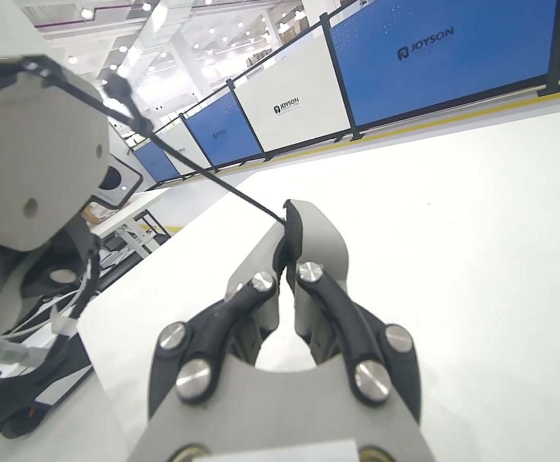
What is the distance between the camera and the point at (408, 2)?
157 cm
please estimate depth for the point at (291, 157)
286 cm
Is it the point at (435, 343) or the point at (375, 293) that's closer to the camera?
the point at (435, 343)
Please estimate how far the point at (408, 2) lies from the point at (136, 37).
791 cm
Can you estimate how far the point at (375, 293) is from the point at (435, 343)?
6 cm
What is the direct line distance between the point at (473, 105) and the point at (90, 32)?
852 cm
